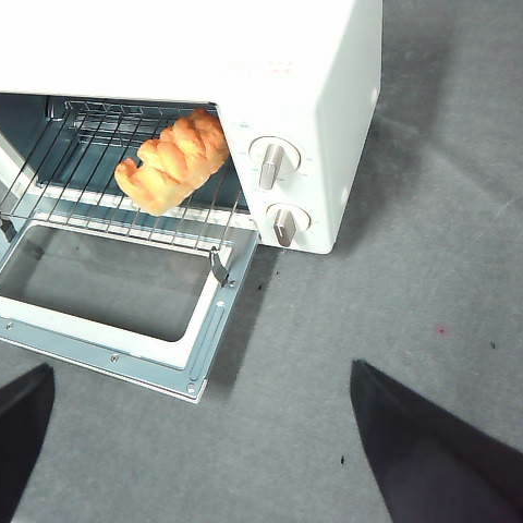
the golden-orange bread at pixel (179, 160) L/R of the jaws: Left.
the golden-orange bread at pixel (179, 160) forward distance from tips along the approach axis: 30.4 centimetres.
